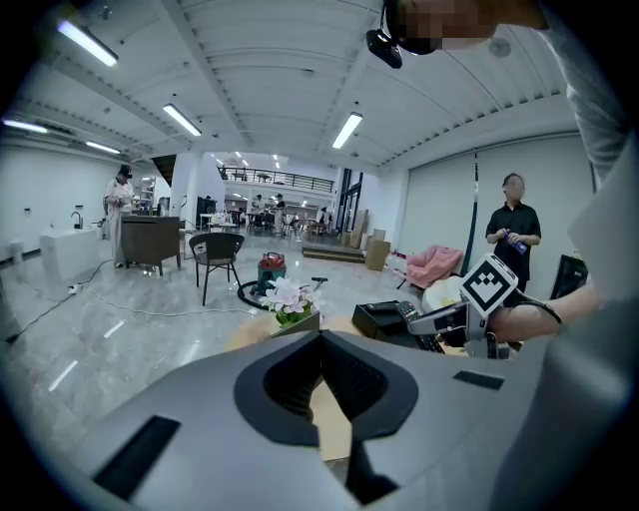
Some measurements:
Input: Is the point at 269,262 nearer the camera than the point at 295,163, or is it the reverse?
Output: point at 269,262
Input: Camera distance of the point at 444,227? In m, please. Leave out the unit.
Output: 2.24
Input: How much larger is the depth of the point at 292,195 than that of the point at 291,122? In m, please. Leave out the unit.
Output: 2.61
